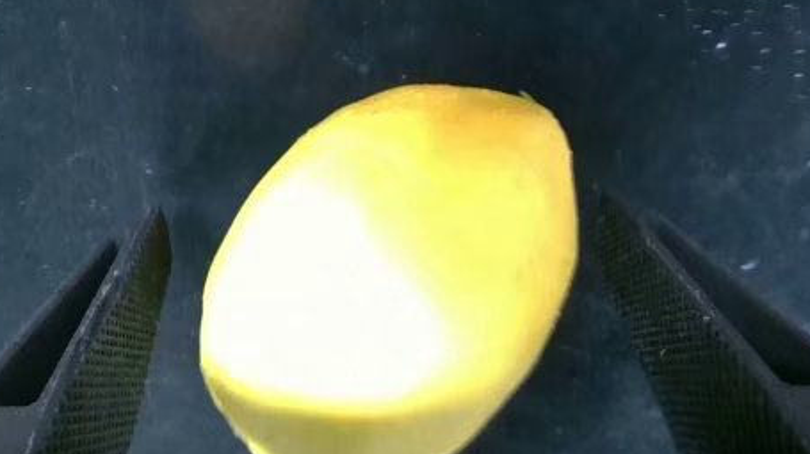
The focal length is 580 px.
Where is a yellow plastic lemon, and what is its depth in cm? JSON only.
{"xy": [394, 262], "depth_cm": 8.3}
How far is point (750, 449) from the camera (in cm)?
7.5
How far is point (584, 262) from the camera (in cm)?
15.3
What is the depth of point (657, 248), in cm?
9.6
